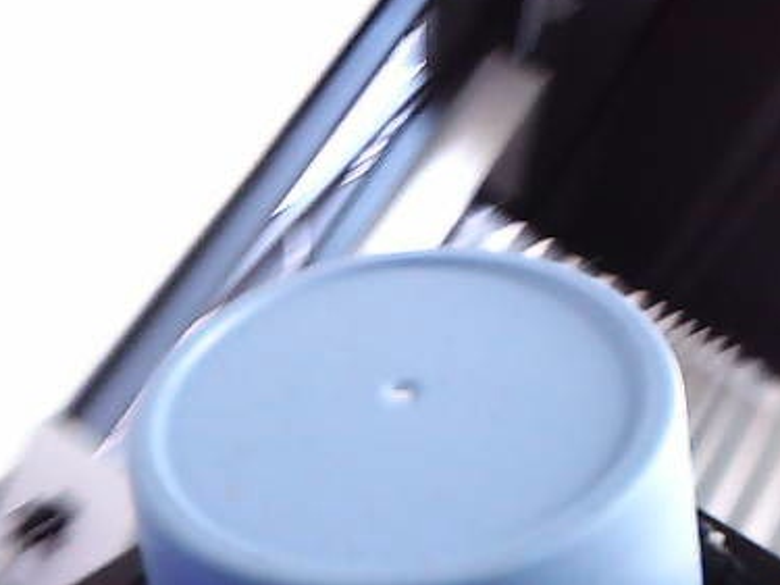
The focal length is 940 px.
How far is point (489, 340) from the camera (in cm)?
9.9
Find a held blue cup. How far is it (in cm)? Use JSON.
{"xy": [425, 540], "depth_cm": 8.1}
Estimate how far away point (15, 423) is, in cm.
128.1
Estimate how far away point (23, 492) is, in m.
1.193
